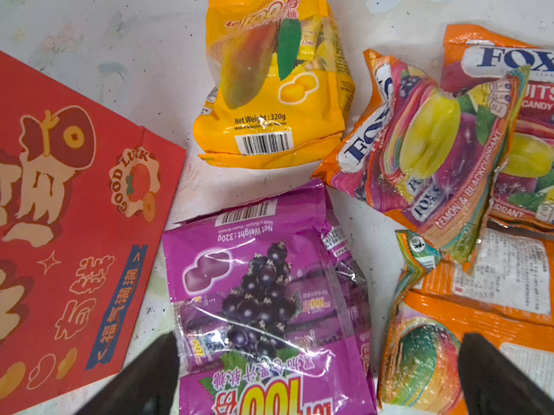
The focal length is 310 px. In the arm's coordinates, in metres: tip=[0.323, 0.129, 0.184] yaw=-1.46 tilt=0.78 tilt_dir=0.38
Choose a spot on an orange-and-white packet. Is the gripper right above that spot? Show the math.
Orange-and-white packet: pixel (508, 313)
Going straight down, the gripper lands at: (364, 305)
Error right in the image ≈ 0.093 m
Error up in the image ≈ -0.003 m
Image right, in the arm's axes = (cos(yaw), sin(yaw)) = (cos(-1.46), sin(-1.46)) = (0.111, -0.994)
Image up, in the arm's axes = (-sin(yaw), cos(yaw)) = (0.994, 0.111)
Move = error right × image right + error up × image up = 0.093 × (0.111, -0.994) + (-0.003) × (0.994, 0.111) = (0.007, -0.093) m
Target = tip + move = (0.323, 0.129) + (0.007, -0.093) = (0.330, 0.036) m
Length of the move = √(0.007² + (-0.093)²) = 0.093 m
Lined up (within 0.02 m)? 0.093 ≥ 0.02, so no
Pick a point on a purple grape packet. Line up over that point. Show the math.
Purple grape packet: pixel (267, 288)
Going straight down, the gripper lands at: (364, 305)
Error right in the image ≈ -0.066 m
Error up in the image ≈ 0.011 m
Image right, in the arm's axes = (cos(yaw), sin(yaw)) = (cos(-1.46), sin(-1.46)) = (0.111, -0.994)
Image up, in the arm's axes = (-sin(yaw), cos(yaw)) = (0.994, 0.111)
Move = error right × image right + error up × image up = -0.066 × (0.111, -0.994) + 0.011 × (0.994, 0.111) = (0.004, 0.067) m
Target = tip + move = (0.323, 0.129) + (0.004, 0.067) = (0.327, 0.196) m
Length of the move = √(0.004² + 0.067²) = 0.067 m
Lined up to begin with (within 0.02 m)? 0.067 ≥ 0.02, so no
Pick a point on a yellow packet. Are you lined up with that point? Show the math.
Yellow packet: pixel (272, 72)
Going straight down, the gripper lands at: (364, 305)
Error right in the image ≈ -0.066 m
Error up in the image ≈ 0.172 m
Image right, in the arm's axes = (cos(yaw), sin(yaw)) = (cos(-1.46), sin(-1.46)) = (0.111, -0.994)
Image up, in the arm's axes = (-sin(yaw), cos(yaw)) = (0.994, 0.111)
Move = error right × image right + error up × image up = -0.066 × (0.111, -0.994) + 0.172 × (0.994, 0.111) = (0.164, 0.085) m
Target = tip + move = (0.323, 0.129) + (0.164, 0.085) = (0.487, 0.214) m
Length of the move = √(0.164² + 0.085²) = 0.185 m
Lined up (within 0.02 m)? 0.185 ≥ 0.02, so no
